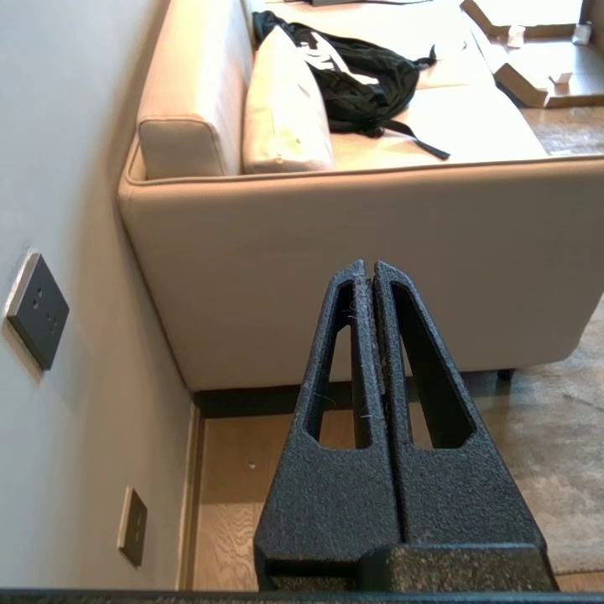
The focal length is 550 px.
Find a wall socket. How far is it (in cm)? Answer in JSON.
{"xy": [133, 510], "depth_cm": 77.0}
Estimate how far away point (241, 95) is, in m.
1.039
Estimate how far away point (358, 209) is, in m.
0.834
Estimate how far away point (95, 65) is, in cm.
73.4
